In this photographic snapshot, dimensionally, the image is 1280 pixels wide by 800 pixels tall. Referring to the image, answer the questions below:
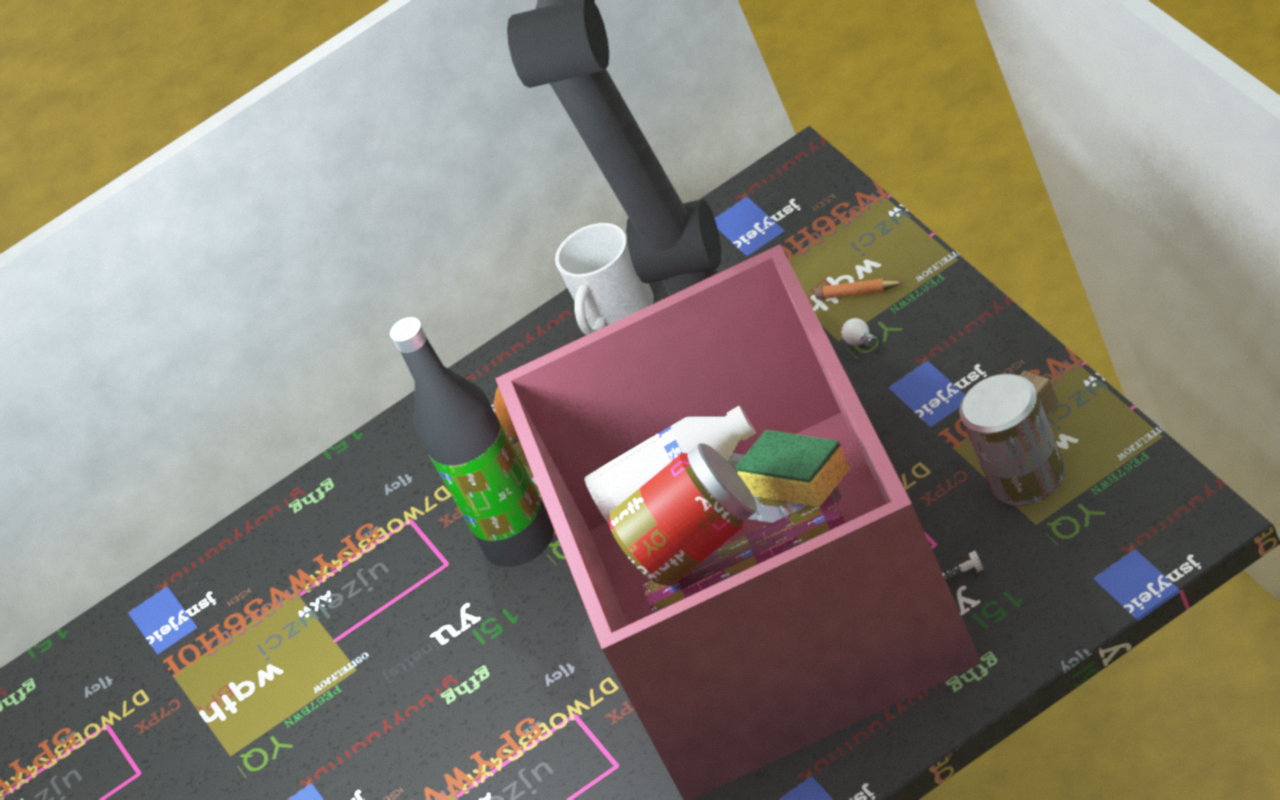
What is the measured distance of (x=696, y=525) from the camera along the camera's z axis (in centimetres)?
354.9

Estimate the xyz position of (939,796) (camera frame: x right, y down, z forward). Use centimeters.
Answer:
(34.8, 46.1, 461.1)

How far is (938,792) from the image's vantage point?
461.5 cm

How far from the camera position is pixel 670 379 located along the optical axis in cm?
382.8

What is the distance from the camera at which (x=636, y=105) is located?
424.6 cm

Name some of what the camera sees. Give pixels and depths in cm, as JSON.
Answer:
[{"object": "can", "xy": [1012, 439], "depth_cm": 367.5}, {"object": "bolt", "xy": [965, 566], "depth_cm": 369.4}]

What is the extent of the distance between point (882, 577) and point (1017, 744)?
1152 mm

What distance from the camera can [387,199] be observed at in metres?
4.150

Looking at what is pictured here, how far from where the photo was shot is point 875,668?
358.8 centimetres

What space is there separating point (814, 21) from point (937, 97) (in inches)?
11.66

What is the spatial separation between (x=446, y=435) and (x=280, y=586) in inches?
12.79

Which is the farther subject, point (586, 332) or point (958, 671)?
point (586, 332)

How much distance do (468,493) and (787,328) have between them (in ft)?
1.144

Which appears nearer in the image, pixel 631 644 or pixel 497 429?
pixel 631 644

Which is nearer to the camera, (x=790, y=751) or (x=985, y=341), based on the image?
(x=790, y=751)

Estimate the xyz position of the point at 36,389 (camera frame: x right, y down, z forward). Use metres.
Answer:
(-0.617, -0.011, 4.057)

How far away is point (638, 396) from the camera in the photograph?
383.1 cm

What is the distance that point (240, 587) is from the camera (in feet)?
13.267
